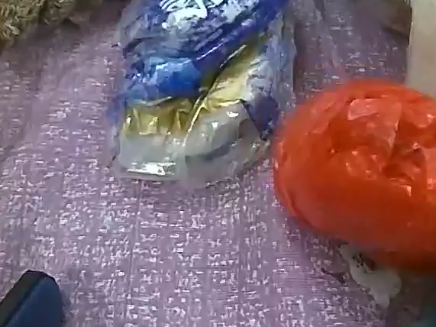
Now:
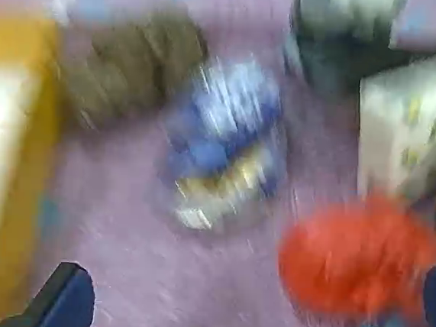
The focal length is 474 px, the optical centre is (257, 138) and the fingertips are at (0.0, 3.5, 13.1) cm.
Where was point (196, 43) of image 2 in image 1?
out of view
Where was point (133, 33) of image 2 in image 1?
out of view
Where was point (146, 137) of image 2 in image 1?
[99, 50]
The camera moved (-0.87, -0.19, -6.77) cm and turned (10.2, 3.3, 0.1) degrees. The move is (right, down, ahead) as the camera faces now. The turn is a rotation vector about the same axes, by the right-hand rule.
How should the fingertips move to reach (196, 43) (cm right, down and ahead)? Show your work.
Match in image 1: out of view, so can't triangulate
Estimated depth ≈ 20.4 cm
Right of the camera = (x − centre x) × depth / focal length = (196 − 257) × 20.4 / 474 = -2.6 cm
Down from the camera = (y − centre y) × depth / focal length = (43 − 138) × 20.4 / 474 = -4.1 cm
Offset = (right, down, depth) − fingertips = (-2.6, -4.1, 20.4) − (0.0, 3.5, 13.1) = (-2.6, -7.6, 7.3) cm
Is that point where the fingertips would close? no
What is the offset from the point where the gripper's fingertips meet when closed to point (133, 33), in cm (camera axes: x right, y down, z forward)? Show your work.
Match in image 1: out of view, so can't triangulate
Estimated depth ≈ 20.8 cm
Right of the camera ≈ -5.7 cm
Down from the camera ≈ -4.8 cm
Offset = (right, down, depth) − fingertips = (-5.7, -4.8, 20.8) − (0.0, 3.5, 13.1) = (-5.7, -8.3, 7.7) cm
Is that point where the fingertips would close? no
